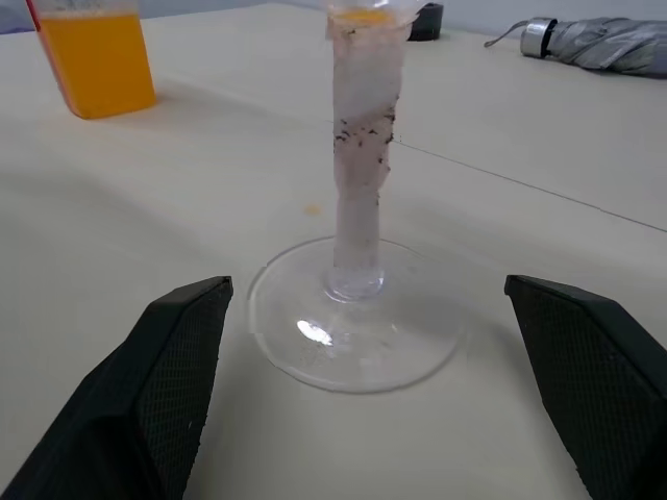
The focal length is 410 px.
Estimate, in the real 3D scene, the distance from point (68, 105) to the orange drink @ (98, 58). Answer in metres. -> 0.041 m
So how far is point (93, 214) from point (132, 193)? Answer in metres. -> 0.021 m
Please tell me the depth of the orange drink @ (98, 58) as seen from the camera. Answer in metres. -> 0.263 m
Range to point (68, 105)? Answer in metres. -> 0.277 m
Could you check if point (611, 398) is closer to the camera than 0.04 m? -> No
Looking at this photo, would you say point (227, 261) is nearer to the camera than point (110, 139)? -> Yes
